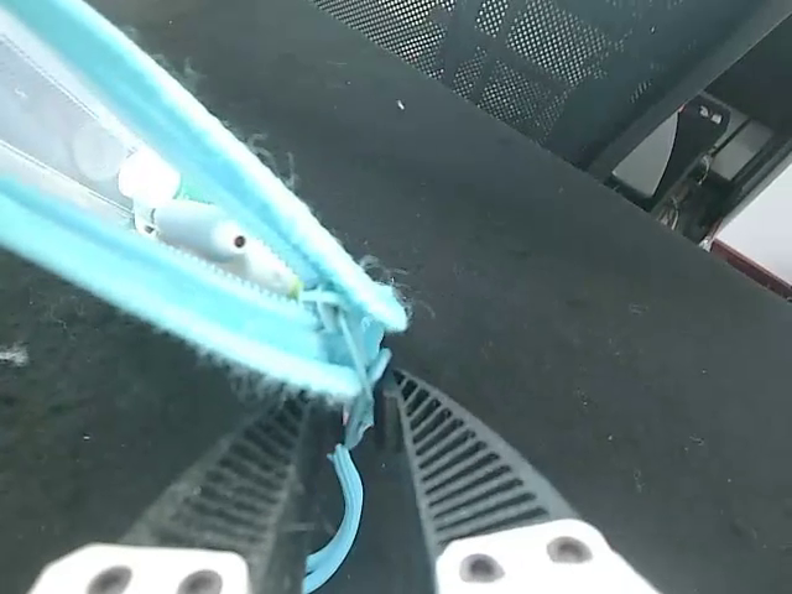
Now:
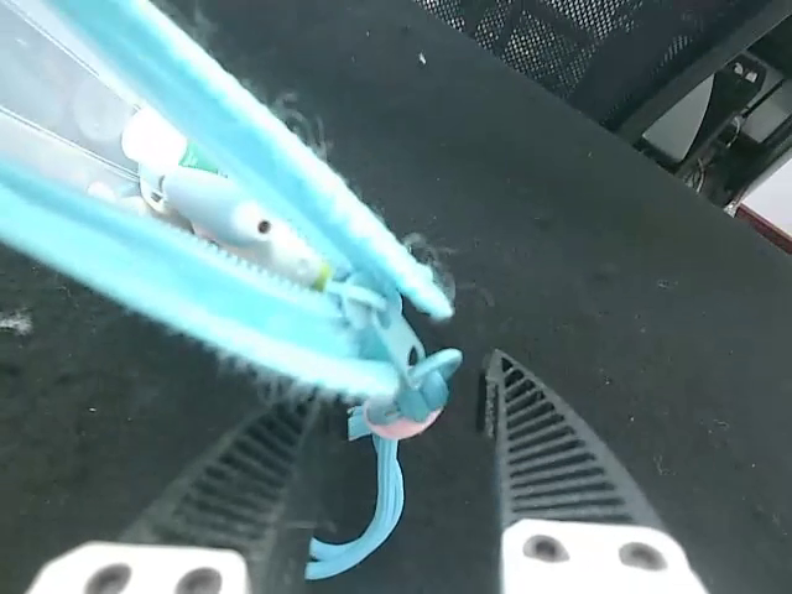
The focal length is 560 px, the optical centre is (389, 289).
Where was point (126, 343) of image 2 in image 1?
[120, 373]
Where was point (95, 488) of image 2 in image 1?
[89, 512]
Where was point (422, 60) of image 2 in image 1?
[400, 106]
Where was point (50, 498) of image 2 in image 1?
[45, 522]
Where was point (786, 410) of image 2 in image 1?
[759, 426]
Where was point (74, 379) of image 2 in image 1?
[69, 407]
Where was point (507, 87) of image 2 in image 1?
[481, 129]
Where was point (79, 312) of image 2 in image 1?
[75, 344]
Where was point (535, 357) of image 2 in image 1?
[514, 379]
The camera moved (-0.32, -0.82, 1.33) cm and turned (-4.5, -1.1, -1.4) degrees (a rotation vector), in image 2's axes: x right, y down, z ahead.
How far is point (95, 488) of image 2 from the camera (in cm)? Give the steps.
In image 1: (89, 512)
Lens distortion: small
Corrected for the turn = (89, 512) rotated by (4.5, 1.1, 1.4) degrees = (106, 454)
Disparity in y = 454 - 488 = -34 px
Pixels from centre = 454 - 289 = 165 px
Depth = (focal length * move down - pixels from centre * move ahead) / disparity = (560 * (-0.82) - 165 * 1.33) / (-34) = (-459.2 - 219.45) / (-34) = -678.65 / (-34) = 20.0 cm
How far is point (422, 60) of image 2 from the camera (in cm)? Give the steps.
In image 1: (400, 106)
Lens distortion: small
Corrected for the turn = (400, 106) rotated by (4.5, 1.1, 1.4) degrees = (416, 56)
Disparity in x = 416 - 422 = -6 px, too small to triangulate
Depth by eye ~ 38.4 cm
